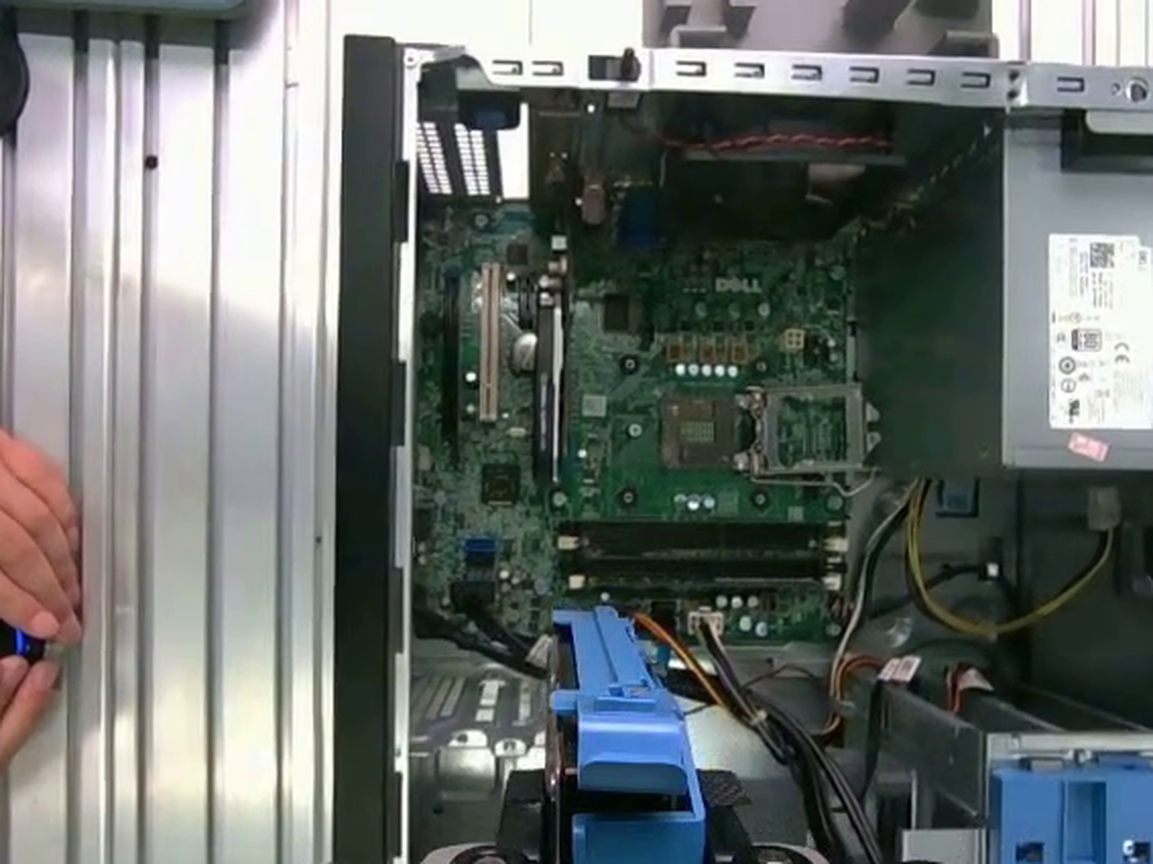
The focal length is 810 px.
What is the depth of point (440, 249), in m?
0.451
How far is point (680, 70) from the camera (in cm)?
29.9
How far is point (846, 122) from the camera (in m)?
0.314
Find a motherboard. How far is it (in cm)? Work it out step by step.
Pixel: (643, 436)
Endpoints: (631, 607), (647, 248)
Span in the image = √((647 - 631)² + (607 - 248)²) = 359 px
True span ≈ 20.2 cm
Distance from the camera = focal length × true span / span in the image = 810 × 20.2 / 359 = 45.6 cm
